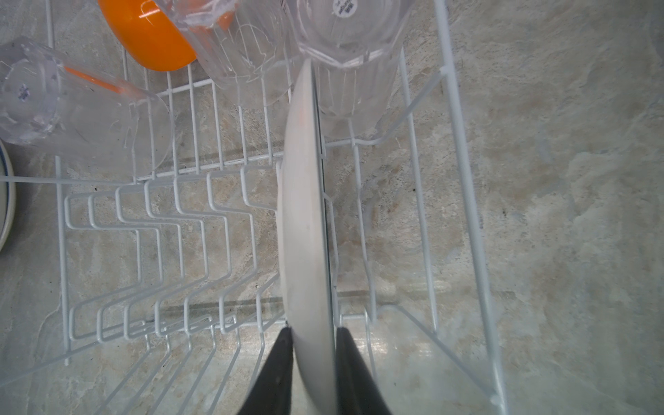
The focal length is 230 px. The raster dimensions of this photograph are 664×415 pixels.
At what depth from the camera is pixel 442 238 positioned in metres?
0.215

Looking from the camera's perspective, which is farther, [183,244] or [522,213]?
[183,244]

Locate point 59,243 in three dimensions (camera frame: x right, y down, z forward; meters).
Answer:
(-0.318, 0.041, 0.290)

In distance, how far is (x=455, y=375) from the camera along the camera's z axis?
0.210m

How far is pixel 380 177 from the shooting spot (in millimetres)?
225

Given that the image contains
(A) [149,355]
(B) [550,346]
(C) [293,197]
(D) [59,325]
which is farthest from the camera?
(D) [59,325]

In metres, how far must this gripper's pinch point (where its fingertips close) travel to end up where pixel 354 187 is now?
0.158

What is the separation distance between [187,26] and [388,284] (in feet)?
0.788

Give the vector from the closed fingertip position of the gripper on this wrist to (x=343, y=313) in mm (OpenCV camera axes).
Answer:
(30, 47, 133)

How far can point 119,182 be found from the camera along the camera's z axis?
0.275 metres

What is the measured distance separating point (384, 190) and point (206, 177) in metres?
0.187

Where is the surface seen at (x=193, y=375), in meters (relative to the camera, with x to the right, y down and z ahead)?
(-0.131, 0.172, 0.253)

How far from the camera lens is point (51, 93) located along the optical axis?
0.515 feet

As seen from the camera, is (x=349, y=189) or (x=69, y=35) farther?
(x=69, y=35)

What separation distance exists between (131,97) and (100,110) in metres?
0.032

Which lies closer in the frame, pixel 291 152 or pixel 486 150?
pixel 291 152

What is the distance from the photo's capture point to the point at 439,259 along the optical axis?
0.705 feet

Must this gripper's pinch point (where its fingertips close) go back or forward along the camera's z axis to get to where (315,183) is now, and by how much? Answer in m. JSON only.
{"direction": "back", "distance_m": 0.020}

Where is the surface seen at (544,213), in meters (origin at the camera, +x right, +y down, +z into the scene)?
(0.201, 0.005, 0.201)

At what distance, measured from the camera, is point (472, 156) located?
212 mm

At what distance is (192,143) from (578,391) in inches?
16.54

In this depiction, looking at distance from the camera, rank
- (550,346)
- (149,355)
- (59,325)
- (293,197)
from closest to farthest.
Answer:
1. (293,197)
2. (550,346)
3. (149,355)
4. (59,325)

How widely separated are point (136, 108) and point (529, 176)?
350 mm

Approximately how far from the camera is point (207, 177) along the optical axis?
0.252 metres

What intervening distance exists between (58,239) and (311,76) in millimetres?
389

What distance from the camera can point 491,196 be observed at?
0.684ft

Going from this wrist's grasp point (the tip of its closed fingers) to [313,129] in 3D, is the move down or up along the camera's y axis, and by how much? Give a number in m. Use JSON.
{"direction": "up", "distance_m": 0.074}
